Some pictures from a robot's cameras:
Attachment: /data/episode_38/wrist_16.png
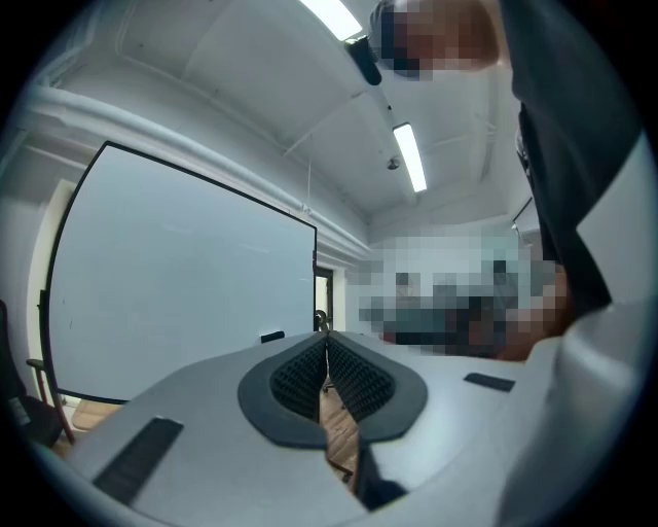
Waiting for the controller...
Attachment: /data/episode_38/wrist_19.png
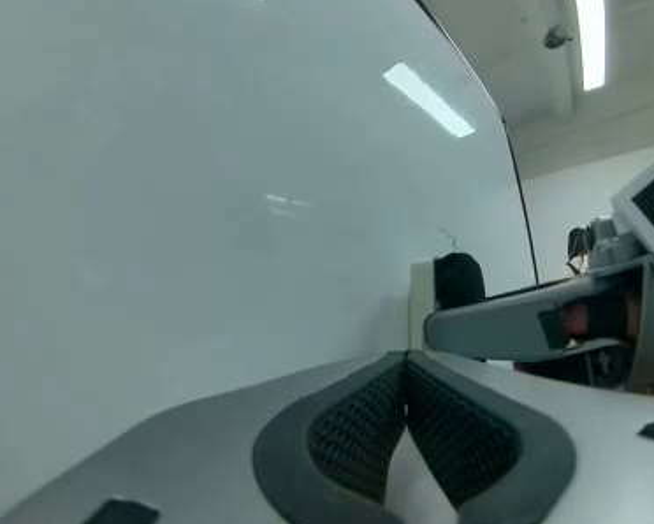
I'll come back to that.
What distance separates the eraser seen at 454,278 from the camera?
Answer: 0.15 m.
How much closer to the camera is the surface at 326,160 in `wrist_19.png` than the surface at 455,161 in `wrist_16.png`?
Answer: 1.93 m.
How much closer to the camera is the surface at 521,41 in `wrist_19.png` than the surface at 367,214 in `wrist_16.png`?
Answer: 2.35 m.
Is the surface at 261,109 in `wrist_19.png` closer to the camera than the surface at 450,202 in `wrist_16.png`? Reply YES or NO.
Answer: YES.
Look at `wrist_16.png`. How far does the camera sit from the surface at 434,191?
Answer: 2.98 m.
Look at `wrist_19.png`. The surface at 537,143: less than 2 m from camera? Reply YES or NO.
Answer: NO.
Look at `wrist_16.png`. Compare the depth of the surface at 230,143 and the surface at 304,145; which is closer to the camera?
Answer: The surface at 230,143.
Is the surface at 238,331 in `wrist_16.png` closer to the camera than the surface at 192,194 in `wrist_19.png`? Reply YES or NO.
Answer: NO.
